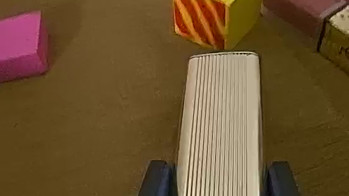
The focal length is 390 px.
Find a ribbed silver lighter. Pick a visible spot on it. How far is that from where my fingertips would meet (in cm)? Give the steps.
Where the fingertips would meet: at (220, 175), depth ≈ 13.1 cm
Ribbed silver lighter: at (220, 151), depth ≈ 11.1 cm
Ahead = object depth - fingertip depth = 11.1 - 13.1 = -2.0 cm
Right of the fingertips ≈ 0.0 cm
Down from the fingertips ≈ -1.2 cm
Distance = √(ahead² + right² + down²) = √((-2.0)² + 0.0² + (-1.2)²) = 2.3 cm
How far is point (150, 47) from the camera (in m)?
0.174
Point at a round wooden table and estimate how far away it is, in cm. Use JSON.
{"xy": [33, 138], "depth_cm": 14.0}
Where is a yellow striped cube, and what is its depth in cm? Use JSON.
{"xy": [217, 1], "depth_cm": 15.3}
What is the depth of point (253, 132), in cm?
11.5
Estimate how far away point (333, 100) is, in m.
0.157
